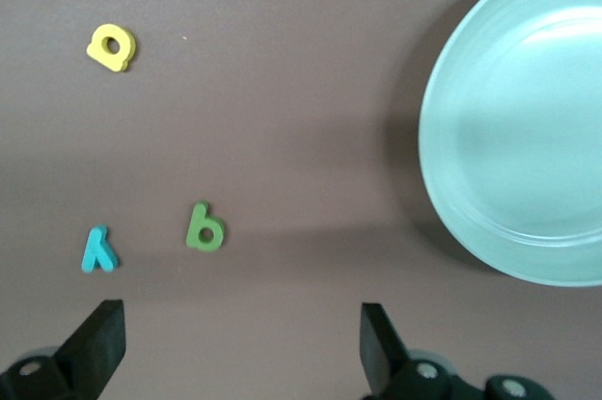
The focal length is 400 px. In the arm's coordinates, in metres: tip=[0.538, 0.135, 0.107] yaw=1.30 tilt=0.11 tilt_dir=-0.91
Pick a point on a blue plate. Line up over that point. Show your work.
Blue plate: pixel (511, 117)
Going straight down, the gripper lands at: (265, 220)
Gap right in the image: about 0.153 m
Gap up in the image: about 0.070 m
Image right, in the arm's axes = (cos(yaw), sin(yaw)) = (cos(1.30), sin(1.30)) = (0.267, 0.964)
Image up, in the arm's axes = (-sin(yaw), cos(yaw)) = (-0.964, 0.267)
Move = gap right * image right + gap up * image up = 0.153 * (0.267, 0.964) + 0.070 * (-0.964, 0.267) = (-0.027, 0.166) m
New position = tip + move = (0.538, 0.135) + (-0.027, 0.166) = (0.511, 0.301) m
Distance to move = sqrt((-0.027)^2 + 0.166^2) = 0.168 m
Lined up before the move (within 0.02 m)? 0.168 >= 0.02, so no
